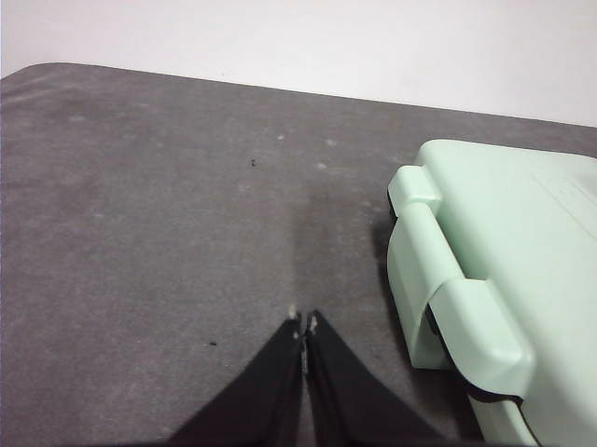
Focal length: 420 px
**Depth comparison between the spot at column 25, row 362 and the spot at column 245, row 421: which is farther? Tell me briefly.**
That would be the spot at column 25, row 362.

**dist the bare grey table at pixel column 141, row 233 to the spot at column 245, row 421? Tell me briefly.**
Straight line: 29cm.

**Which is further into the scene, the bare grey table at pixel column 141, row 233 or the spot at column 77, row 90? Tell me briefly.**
The more distant is the spot at column 77, row 90.

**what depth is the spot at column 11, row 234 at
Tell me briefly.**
The spot at column 11, row 234 sits about 31cm away.

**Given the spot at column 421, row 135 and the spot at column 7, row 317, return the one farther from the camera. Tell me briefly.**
The spot at column 421, row 135.

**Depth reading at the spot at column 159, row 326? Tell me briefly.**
The spot at column 159, row 326 sits about 26cm away.

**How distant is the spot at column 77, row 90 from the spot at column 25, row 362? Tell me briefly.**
~45cm

